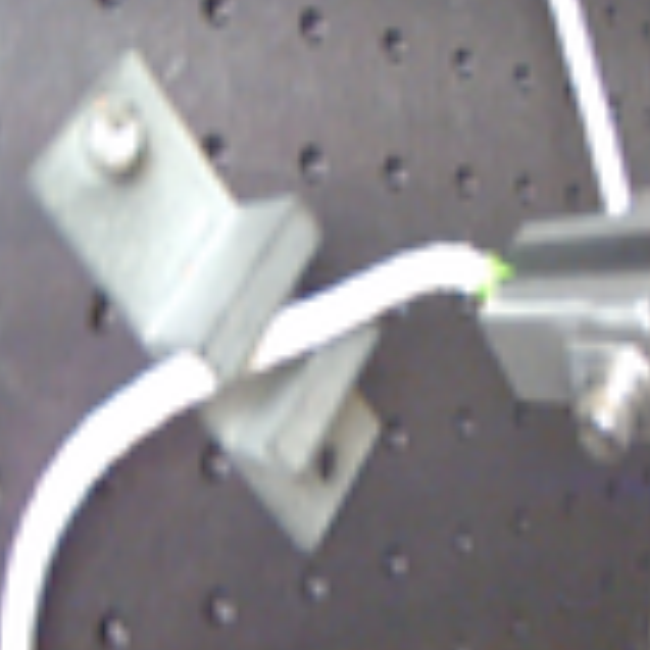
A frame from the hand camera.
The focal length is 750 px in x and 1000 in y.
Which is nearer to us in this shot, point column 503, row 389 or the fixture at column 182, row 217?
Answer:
I'd say the fixture at column 182, row 217.
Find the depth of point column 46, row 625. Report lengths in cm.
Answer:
It's 13.8 cm away.
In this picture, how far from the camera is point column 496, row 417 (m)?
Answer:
I'd say 0.209 m.
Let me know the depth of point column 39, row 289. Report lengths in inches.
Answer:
5.4 in from the camera.
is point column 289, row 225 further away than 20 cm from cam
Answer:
No.
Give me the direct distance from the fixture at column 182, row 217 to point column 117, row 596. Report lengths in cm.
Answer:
6.0 cm
